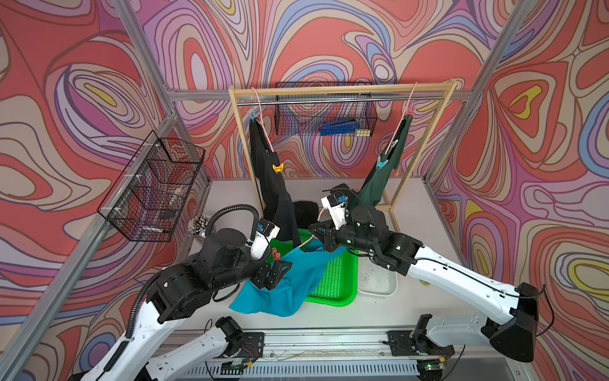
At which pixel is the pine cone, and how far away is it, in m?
(193, 224), 0.824 m
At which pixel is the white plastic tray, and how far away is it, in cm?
(374, 279), 89.3 cm
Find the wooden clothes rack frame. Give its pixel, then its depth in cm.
(234, 91), 60.6 cm
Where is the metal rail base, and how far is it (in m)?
(306, 355), 0.743 m
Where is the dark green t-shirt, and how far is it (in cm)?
(369, 193), 67.2 cm
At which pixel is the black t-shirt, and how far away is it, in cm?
(281, 217), 68.1 cm
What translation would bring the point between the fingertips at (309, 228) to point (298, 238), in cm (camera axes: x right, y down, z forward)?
-3.2, 3.9, 6.6
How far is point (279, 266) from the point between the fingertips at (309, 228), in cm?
19.2
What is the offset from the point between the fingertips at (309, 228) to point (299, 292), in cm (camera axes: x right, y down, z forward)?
-3.1, 22.0, 8.4
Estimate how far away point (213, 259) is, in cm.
40.6
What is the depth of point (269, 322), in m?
0.804
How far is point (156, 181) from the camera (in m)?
0.814
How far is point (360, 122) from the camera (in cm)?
91.7
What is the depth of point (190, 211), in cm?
112.4
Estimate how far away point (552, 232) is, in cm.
63.2
